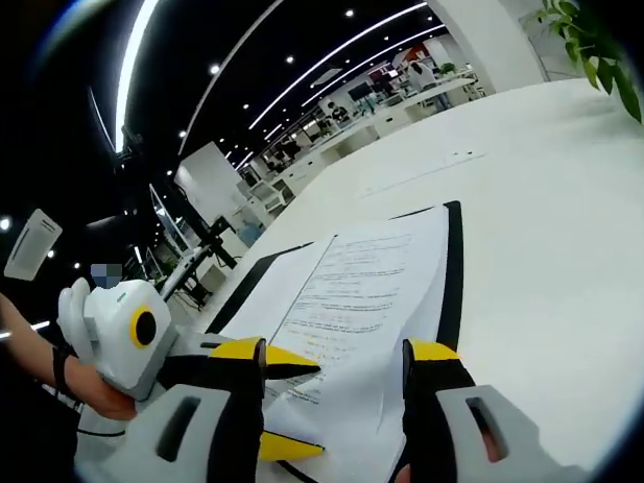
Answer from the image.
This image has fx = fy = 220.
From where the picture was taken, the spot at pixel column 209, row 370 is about 6.4cm away.
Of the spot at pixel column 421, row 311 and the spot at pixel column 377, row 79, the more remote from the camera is the spot at pixel column 377, row 79.
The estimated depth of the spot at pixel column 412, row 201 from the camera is 30.9cm.
